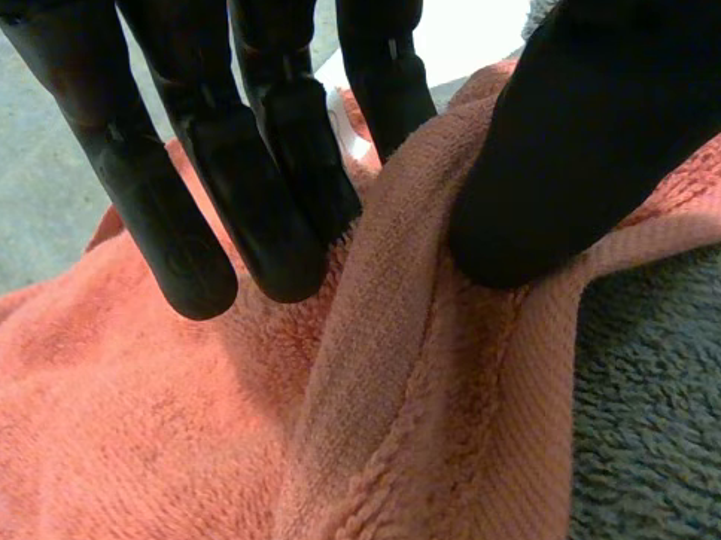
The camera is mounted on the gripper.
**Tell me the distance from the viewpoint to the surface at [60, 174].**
0.479 m.

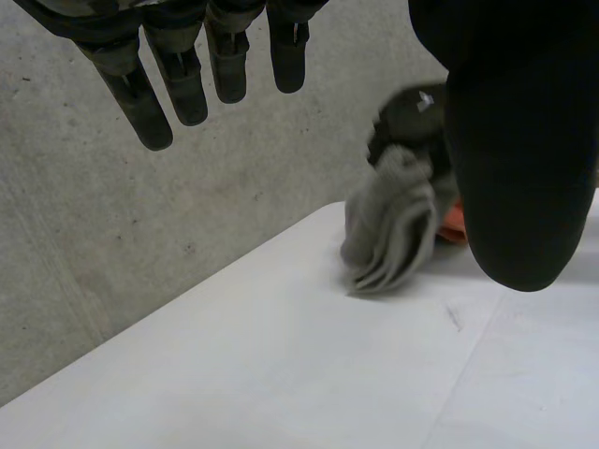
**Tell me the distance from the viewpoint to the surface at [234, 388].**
0.411 m.

